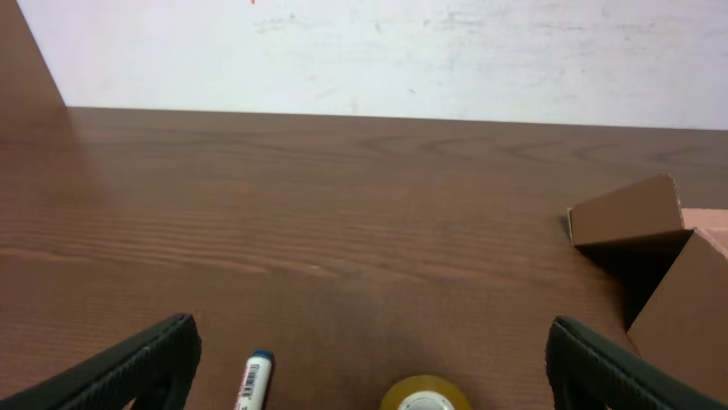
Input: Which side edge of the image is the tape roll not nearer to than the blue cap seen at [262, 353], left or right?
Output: Left
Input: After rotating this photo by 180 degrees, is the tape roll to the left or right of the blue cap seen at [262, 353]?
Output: Left
